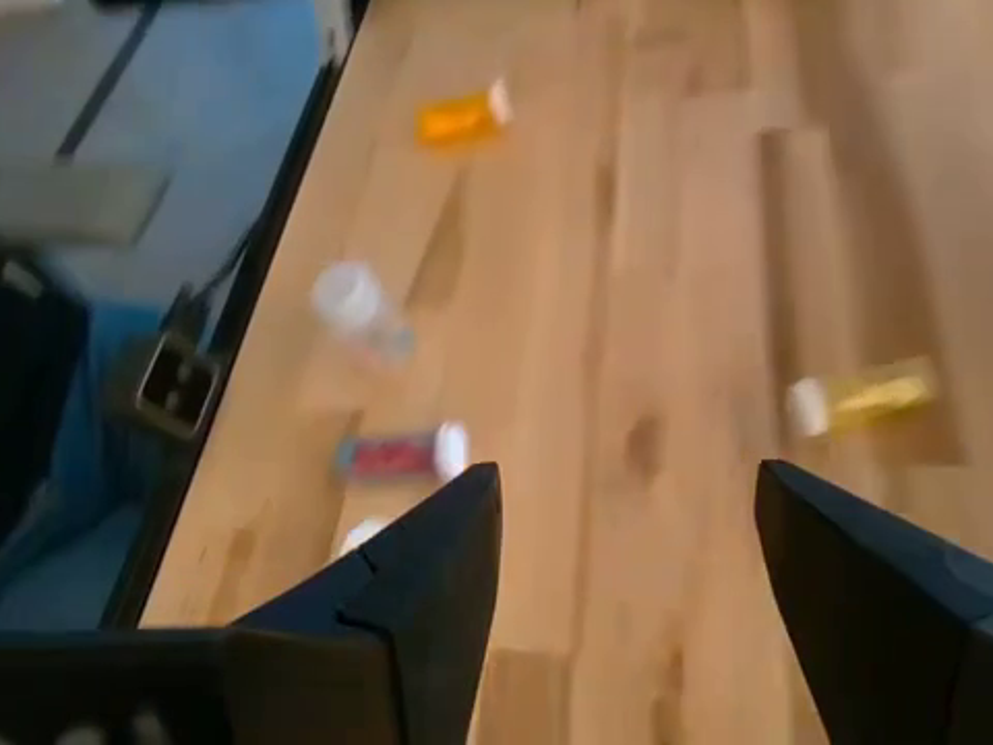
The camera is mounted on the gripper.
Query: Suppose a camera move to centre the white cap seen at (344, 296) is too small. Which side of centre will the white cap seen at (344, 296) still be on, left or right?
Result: left
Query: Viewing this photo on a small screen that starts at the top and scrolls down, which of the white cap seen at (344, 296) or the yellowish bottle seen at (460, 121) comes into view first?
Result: the yellowish bottle
